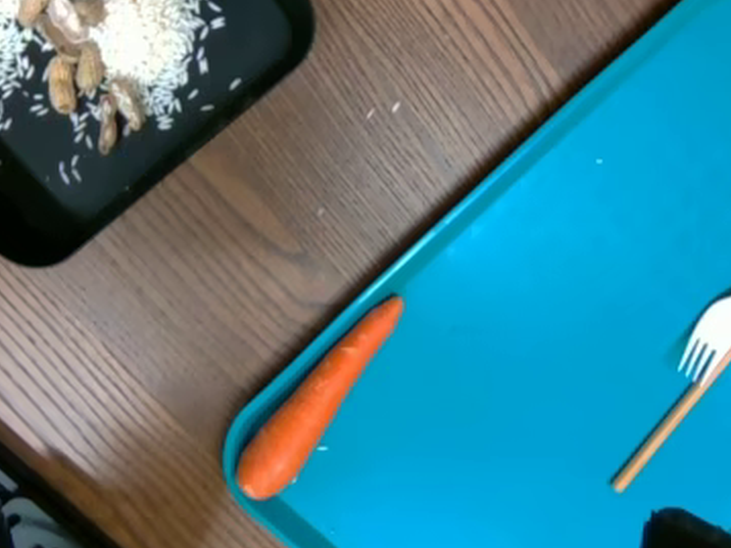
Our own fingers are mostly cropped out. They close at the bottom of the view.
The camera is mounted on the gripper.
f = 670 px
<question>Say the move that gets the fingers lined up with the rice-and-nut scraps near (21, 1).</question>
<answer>14.3 centimetres left, 6.2 centimetres up</answer>
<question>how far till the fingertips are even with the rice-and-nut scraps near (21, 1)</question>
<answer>26.6 centimetres</answer>
